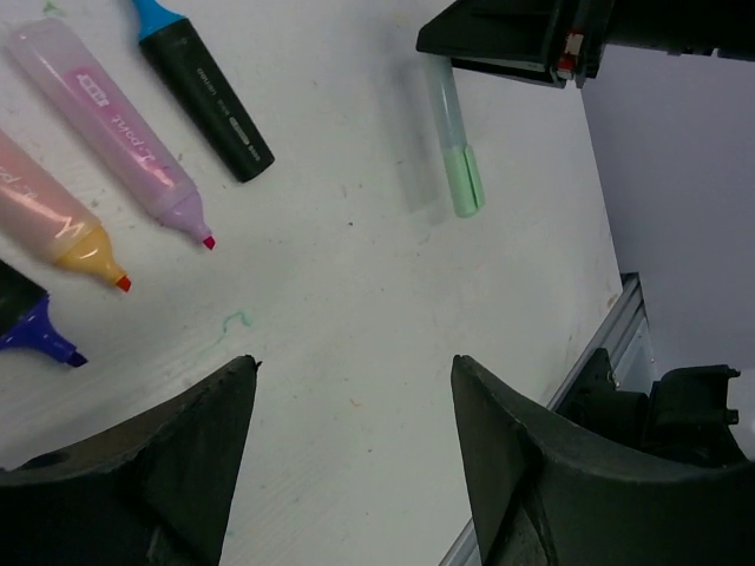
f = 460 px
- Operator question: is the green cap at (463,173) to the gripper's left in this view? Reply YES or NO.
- NO
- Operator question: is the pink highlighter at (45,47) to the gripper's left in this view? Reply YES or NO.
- YES
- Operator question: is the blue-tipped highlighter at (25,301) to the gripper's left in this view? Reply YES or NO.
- YES
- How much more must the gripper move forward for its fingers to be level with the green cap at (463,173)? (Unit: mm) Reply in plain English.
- Along the gripper's pointing direction, the green cap at (463,173) lies ahead of the fingertips by 170 millimeters.
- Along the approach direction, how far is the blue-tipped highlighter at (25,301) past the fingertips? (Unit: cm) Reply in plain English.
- The blue-tipped highlighter at (25,301) lies ahead of the gripper tips, along the gripper axis, by 2.0 centimeters.
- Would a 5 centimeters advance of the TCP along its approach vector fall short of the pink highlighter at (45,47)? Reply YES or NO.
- YES
